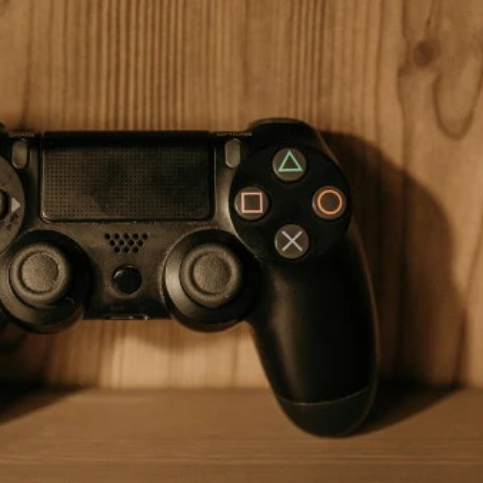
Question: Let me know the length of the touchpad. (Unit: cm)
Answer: 5.5 cm

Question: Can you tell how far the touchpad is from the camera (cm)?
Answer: 31.0 cm

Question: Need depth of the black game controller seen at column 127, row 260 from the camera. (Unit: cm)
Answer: 30.8 cm

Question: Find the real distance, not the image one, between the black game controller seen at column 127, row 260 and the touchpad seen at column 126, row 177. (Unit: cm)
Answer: 2.7 cm

